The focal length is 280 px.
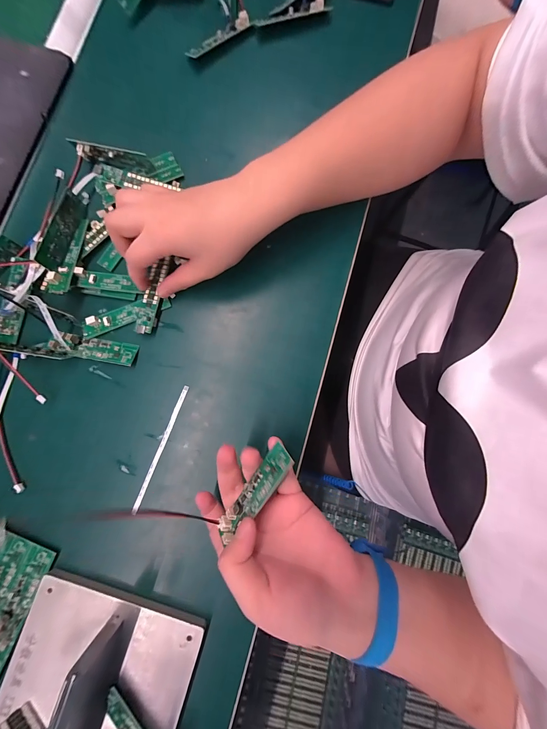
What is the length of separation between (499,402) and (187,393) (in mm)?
236

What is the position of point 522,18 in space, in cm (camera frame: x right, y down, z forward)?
(15.9, -22.1, 18.1)

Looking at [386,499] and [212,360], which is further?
[386,499]

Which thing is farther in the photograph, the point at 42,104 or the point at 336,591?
the point at 42,104

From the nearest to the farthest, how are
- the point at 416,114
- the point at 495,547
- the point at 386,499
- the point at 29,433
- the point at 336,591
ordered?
1. the point at 495,547
2. the point at 336,591
3. the point at 416,114
4. the point at 29,433
5. the point at 386,499

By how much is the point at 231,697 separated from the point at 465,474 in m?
0.293

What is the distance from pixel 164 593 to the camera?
243mm

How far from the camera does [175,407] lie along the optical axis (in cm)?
26.0

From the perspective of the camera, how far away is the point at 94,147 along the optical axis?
27.6 centimetres

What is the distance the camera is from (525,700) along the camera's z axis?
0.581 feet

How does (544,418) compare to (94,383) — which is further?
(94,383)

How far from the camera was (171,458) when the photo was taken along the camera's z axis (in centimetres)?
25.4

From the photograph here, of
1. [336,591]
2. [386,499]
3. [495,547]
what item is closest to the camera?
[495,547]

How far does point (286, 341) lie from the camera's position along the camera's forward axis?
27.8cm

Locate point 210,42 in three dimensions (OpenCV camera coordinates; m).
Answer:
(-0.067, -0.342, 0.301)

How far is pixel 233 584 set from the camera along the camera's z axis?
16.8cm

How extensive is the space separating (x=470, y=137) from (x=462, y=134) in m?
0.011

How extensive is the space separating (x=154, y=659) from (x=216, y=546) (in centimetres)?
11.3

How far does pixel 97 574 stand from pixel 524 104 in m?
0.477

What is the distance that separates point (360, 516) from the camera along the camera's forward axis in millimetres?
566

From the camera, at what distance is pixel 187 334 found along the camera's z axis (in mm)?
271

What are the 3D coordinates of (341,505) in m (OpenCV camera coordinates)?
(0.138, 0.286, 0.575)

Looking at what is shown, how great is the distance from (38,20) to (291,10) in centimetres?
70.0
